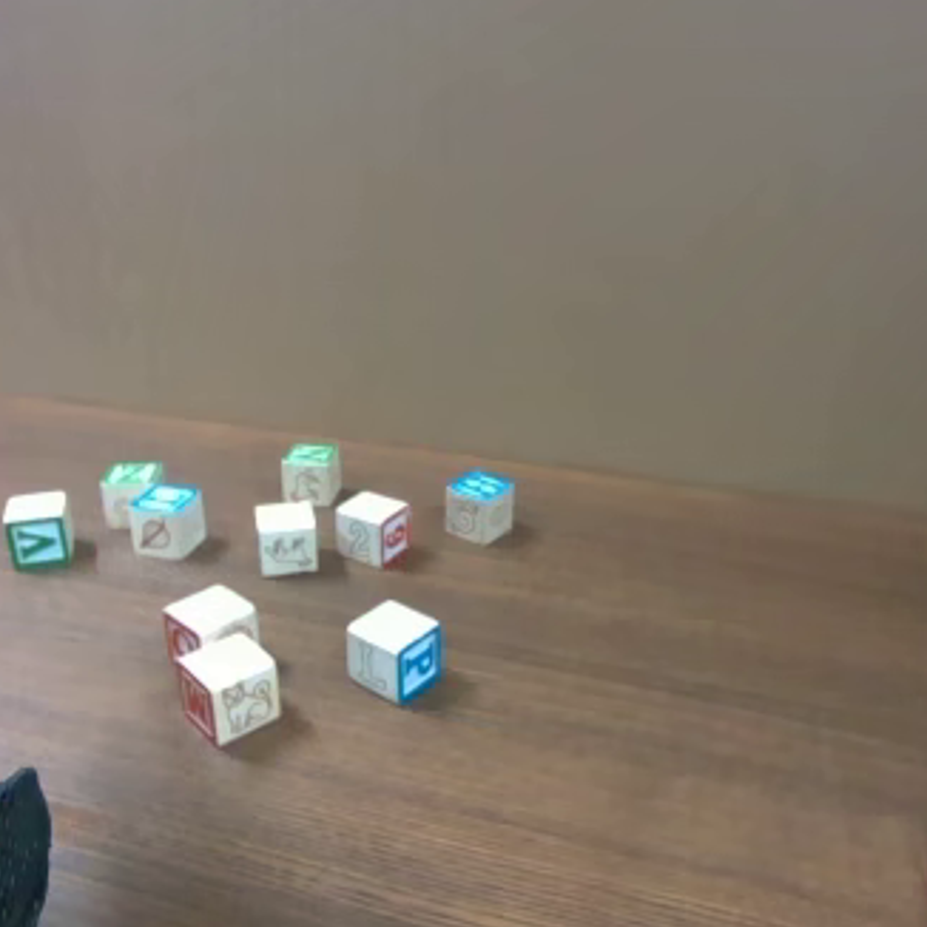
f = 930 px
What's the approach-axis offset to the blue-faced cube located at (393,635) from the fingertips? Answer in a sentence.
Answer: Only counting the approach direction, the blue-faced cube located at (393,635) is forward of the fingertip plane by 26.5 centimetres.
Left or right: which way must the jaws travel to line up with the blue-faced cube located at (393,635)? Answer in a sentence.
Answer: To bring the tool in line with the blue-faced cube located at (393,635), nudge it left.
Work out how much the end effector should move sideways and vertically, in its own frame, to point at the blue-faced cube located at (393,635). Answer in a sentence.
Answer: The alignment correction needed for the blue-faced cube located at (393,635) in the gripper's own frame is 4.5 centimetres left and 15.1 centimetres down.
